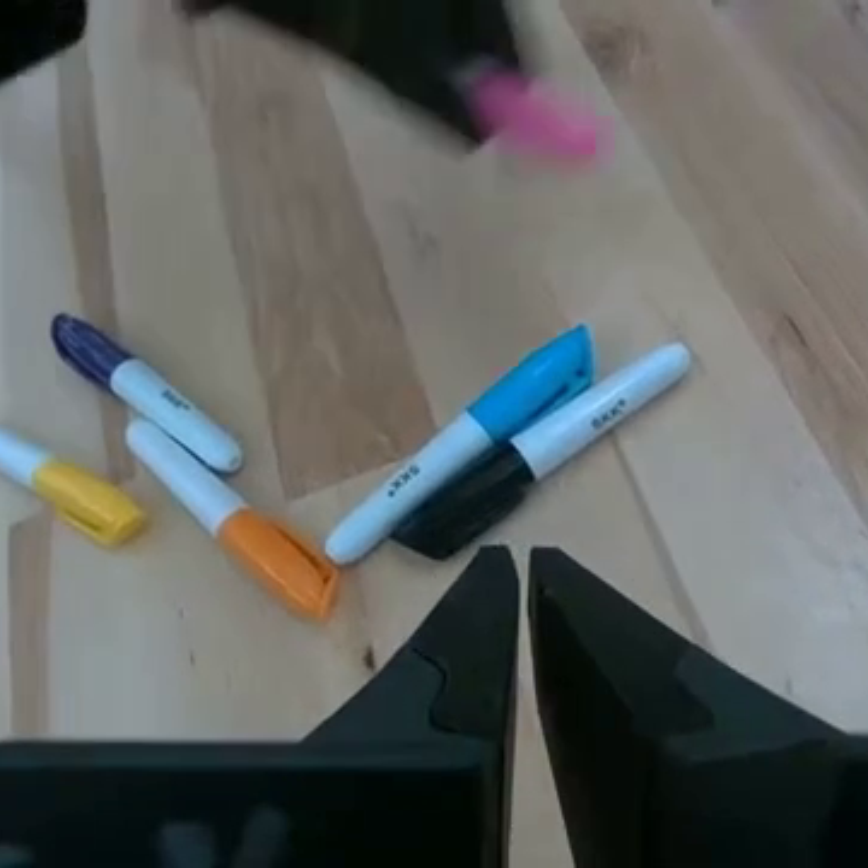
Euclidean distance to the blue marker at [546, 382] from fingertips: 0.100 metres.
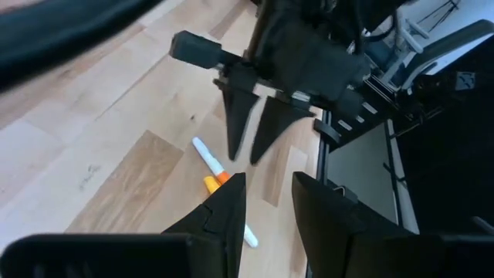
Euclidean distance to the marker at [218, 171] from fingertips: 0.175 metres.
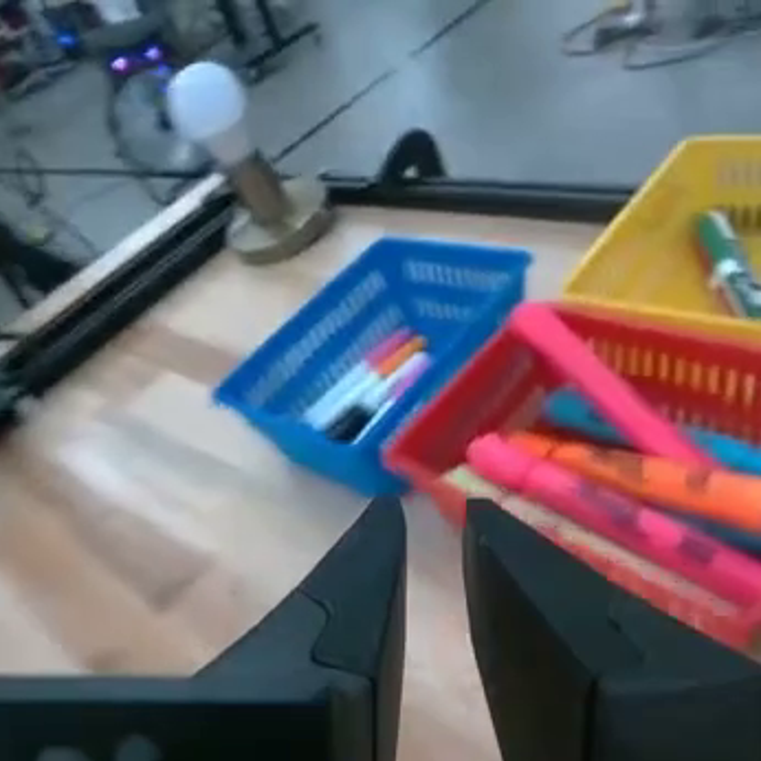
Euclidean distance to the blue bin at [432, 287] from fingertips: 0.335 metres.
